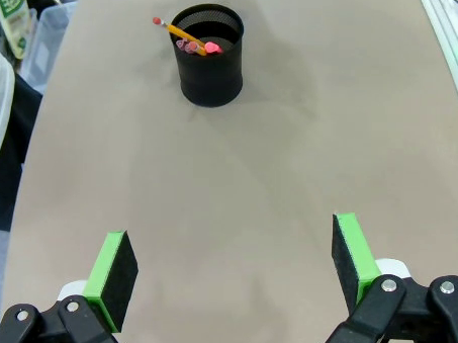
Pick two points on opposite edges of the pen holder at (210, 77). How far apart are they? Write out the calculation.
Real size ~ 12.6 cm
Edges: (207, 4), (207, 106)
Apparent size = 106 - 4 = 102 px
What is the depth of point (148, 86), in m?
0.482
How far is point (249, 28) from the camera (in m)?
0.526
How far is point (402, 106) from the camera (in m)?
0.455
